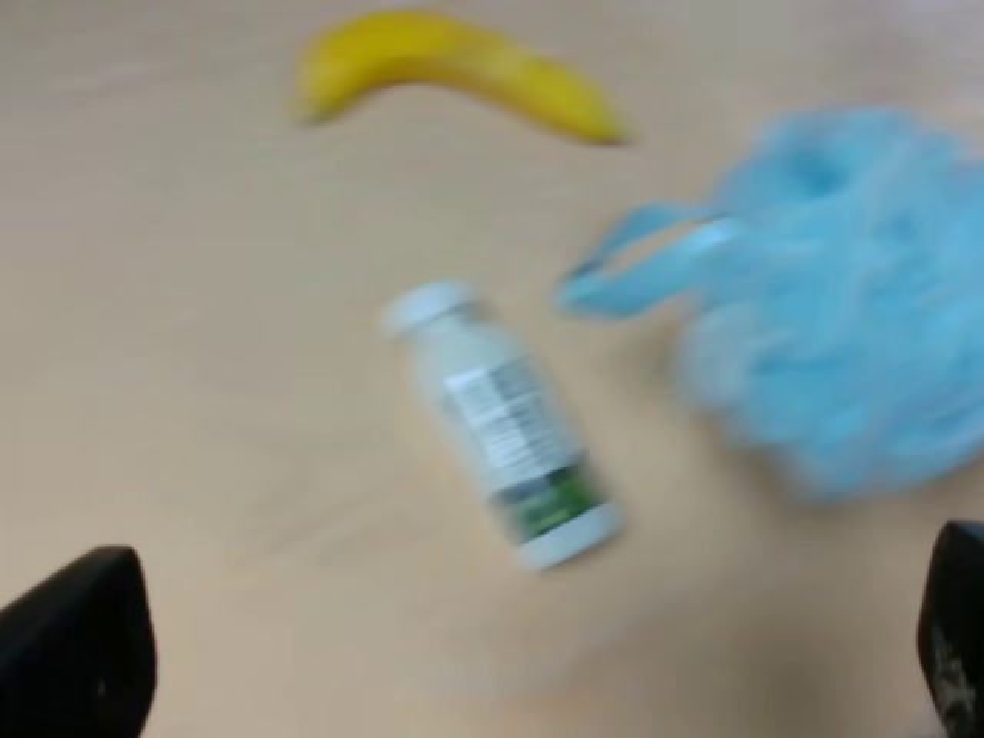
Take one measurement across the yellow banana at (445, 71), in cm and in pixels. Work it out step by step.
True size: about 16.3 cm
Edges: (301, 60), (590, 82)
Apparent size = sqrt((590 - 301)^2 + (82 - 60)^2) = 290 px
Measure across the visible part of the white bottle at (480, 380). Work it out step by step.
True size: about 15.5 cm
Edges: (424, 285), (582, 551)
Apparent size = sqrt((582 - 424)^2 + (551 - 285)^2) = 309 px
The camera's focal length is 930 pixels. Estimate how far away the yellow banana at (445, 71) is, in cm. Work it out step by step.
Depth = focal length * true size / apparent size = 930 * 16.3 / 290 = 52.3 cm
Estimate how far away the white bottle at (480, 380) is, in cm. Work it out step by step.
Depth = focal length * true size / apparent size = 930 * 15.5 / 309 = 46.7 cm
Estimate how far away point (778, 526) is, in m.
0.50
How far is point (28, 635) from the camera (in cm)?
9.6
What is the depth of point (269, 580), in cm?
42.4
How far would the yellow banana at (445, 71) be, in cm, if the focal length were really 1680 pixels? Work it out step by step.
Depth = focal length * true size / apparent size = 1680 * 16.3 / 290 = 94.4 cm
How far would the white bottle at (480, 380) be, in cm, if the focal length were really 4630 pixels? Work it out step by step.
Depth = focal length * true size / apparent size = 4630 * 15.5 / 309 = 232.2 cm
